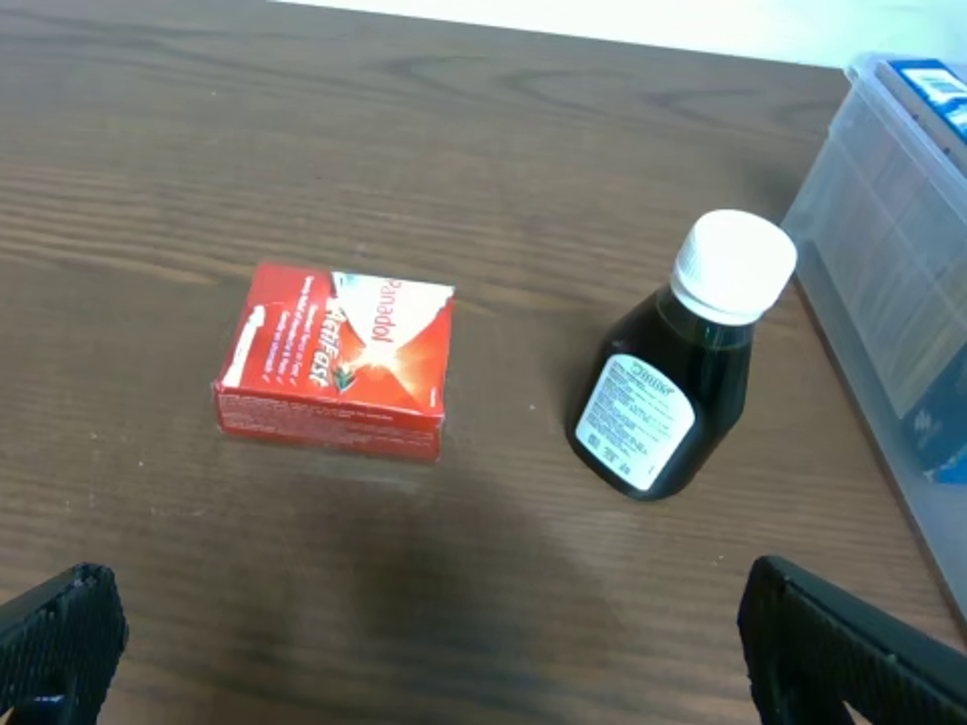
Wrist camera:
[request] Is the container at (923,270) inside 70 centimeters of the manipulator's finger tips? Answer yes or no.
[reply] Yes
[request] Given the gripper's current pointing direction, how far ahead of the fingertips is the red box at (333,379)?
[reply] 14.5 centimeters
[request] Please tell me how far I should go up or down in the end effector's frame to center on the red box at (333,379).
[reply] 4.0 centimeters down
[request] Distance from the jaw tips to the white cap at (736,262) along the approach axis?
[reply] 10.6 centimeters
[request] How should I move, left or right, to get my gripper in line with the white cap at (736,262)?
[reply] Right
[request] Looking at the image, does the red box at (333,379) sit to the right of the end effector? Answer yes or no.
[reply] No
